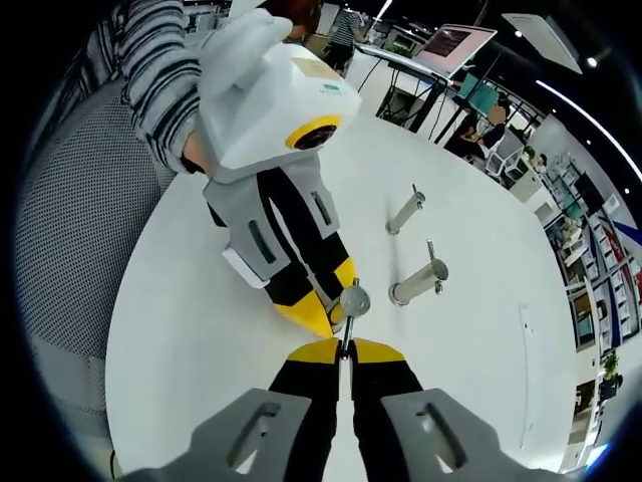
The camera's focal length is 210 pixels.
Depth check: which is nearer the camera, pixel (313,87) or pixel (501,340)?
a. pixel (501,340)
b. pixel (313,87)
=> b
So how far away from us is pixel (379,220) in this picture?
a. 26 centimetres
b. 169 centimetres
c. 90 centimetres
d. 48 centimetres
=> a
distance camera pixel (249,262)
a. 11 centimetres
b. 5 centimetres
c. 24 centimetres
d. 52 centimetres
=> a
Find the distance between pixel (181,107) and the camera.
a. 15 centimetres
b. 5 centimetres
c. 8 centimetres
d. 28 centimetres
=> c
